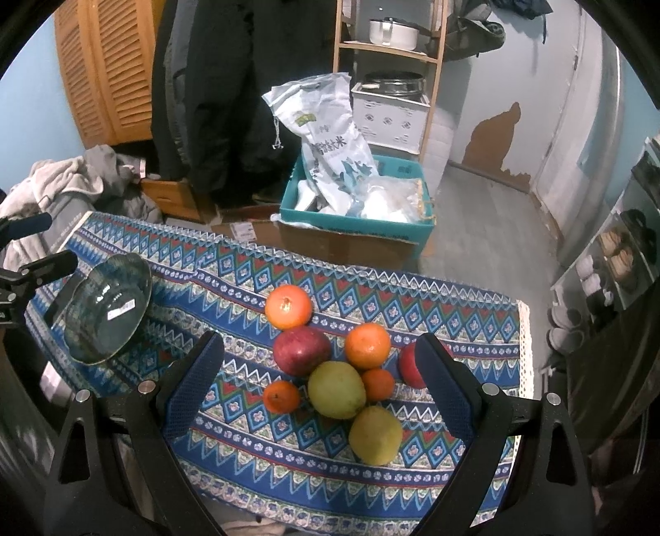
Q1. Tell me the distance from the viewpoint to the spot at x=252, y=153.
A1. 65.3 cm

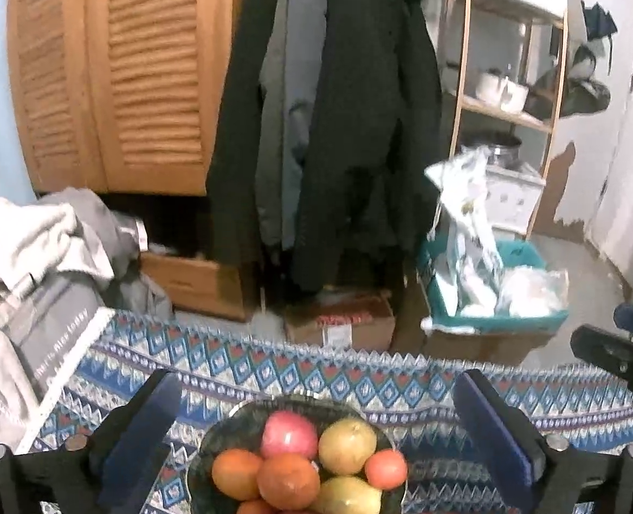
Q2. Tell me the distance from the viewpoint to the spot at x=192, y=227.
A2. 96.6 cm

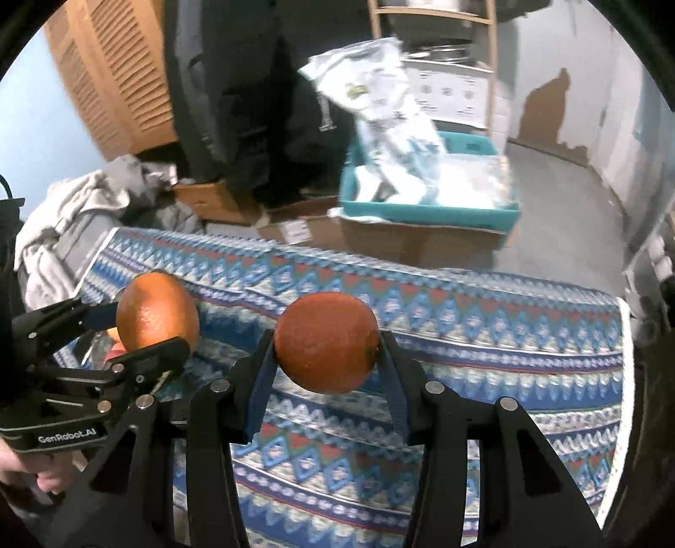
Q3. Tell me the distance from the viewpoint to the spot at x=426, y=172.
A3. 45.0 cm

